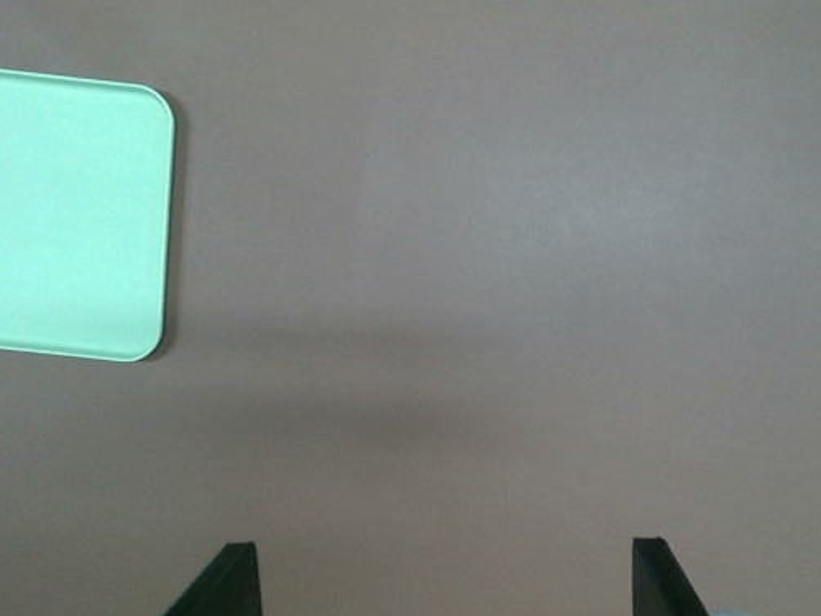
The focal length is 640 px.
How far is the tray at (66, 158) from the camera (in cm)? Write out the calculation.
Physical size ≈ 26.9 cm
Edges: (52, 353), (68, 78)
Size in the image = √((68 − 52)² + (353 − 78)²) = 275 px
Distance from the camera = focal length × physical size / size in the image = 640 × 26.9 / 275 = 62.6 cm
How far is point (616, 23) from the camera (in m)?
0.598
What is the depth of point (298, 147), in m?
0.612
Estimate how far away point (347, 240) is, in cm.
62.1
